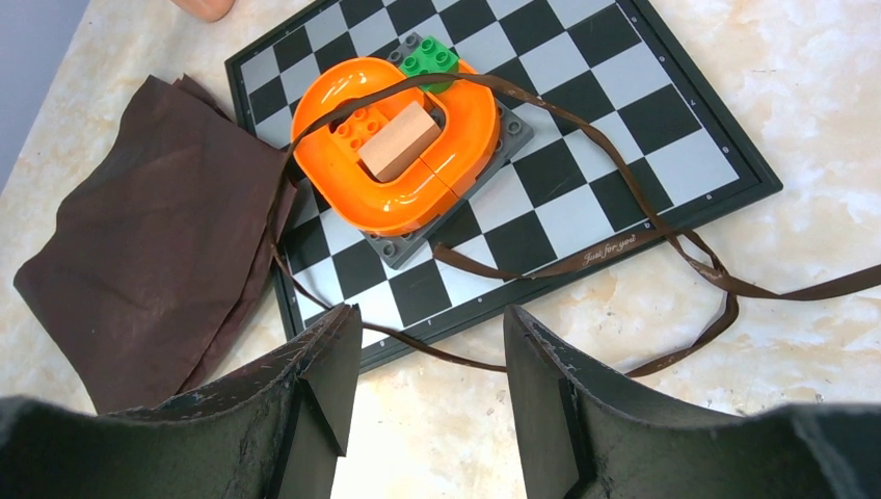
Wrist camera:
- Which side of the fingers is the chessboard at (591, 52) on, and how far over?
A. left by 10 cm
B. right by 10 cm
- B
- To grab the thin brown ribbon, do I steer left or right?
A. left
B. right
- B
- if the hand moves 20 cm straight ahead, does it still fall short of the thin brown ribbon
A. Yes
B. No
- B
